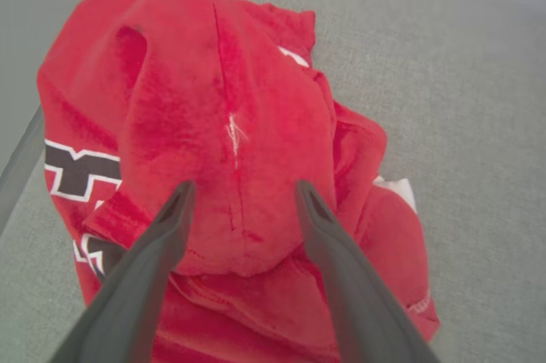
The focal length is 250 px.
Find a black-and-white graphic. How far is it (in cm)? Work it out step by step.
Position in the image: (81, 167)
Opposite edges: (73, 200), (86, 150)
Size in pixels = sqrt((86 - 73)^2 + (200 - 150)^2) = 52 px
Real size: about 3.0 cm
Depth = focal length * real size / size in pixels = 250 * 3.0 / 52 = 14.4 cm
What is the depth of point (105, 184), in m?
0.142
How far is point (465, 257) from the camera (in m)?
0.160
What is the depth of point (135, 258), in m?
0.069
